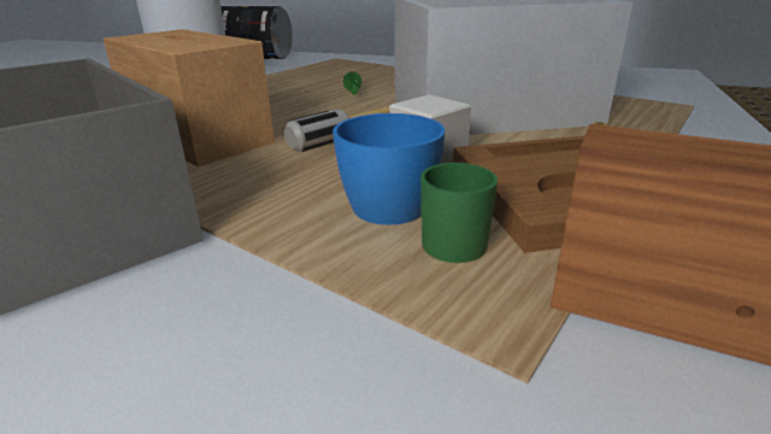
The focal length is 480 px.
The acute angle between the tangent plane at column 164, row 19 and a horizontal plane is 90 deg.
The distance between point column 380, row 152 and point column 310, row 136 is 0.12 meters.
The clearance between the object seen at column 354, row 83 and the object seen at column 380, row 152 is 0.19 meters.
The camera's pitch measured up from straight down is 62 deg.
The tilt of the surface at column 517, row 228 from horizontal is 90 deg.
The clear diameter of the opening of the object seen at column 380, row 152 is 0.05 meters.
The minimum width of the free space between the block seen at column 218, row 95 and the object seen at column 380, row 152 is 0.10 meters.
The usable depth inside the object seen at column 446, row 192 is 0.03 meters.
